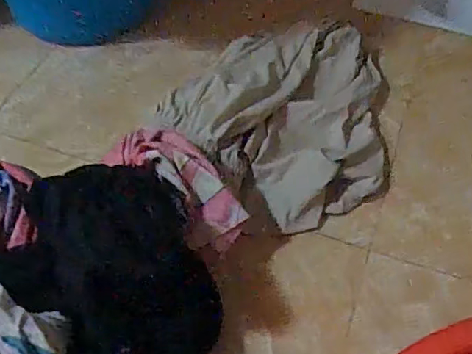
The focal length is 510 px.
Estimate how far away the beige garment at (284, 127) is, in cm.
78.8
